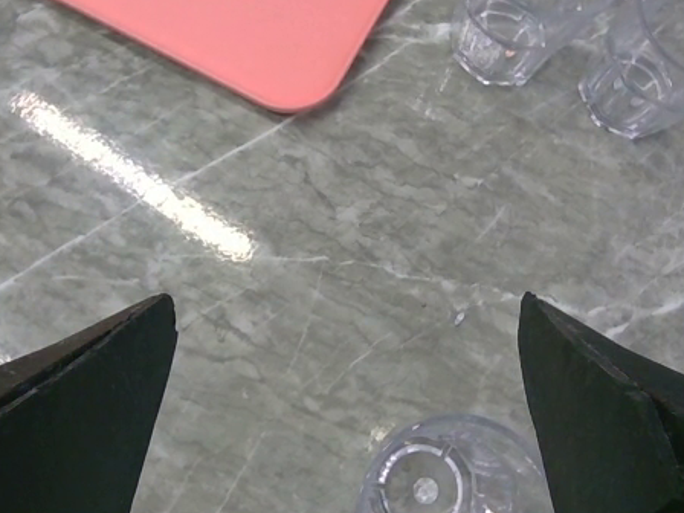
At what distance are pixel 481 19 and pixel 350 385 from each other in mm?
223

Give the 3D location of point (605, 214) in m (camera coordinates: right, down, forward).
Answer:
(0.163, -0.026, 0.363)

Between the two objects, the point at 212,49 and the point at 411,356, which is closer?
the point at 411,356

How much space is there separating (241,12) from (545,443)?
0.332 metres

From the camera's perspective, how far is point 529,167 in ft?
1.204

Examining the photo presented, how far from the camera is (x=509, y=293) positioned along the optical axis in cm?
34.9

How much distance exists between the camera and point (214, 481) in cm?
32.0

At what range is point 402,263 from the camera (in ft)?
1.147

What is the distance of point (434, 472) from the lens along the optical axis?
12.77 inches

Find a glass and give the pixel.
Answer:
(437,507)

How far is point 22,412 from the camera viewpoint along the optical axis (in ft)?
0.286

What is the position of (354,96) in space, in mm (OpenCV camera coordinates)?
(8, -99, 371)

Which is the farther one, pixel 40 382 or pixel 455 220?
pixel 455 220

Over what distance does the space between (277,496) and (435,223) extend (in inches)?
6.88

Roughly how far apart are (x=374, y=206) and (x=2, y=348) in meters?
0.218

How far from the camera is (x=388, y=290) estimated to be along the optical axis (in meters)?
0.346

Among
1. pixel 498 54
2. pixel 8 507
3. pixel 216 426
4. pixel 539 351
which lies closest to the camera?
pixel 8 507

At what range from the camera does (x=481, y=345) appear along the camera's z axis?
1.121 feet
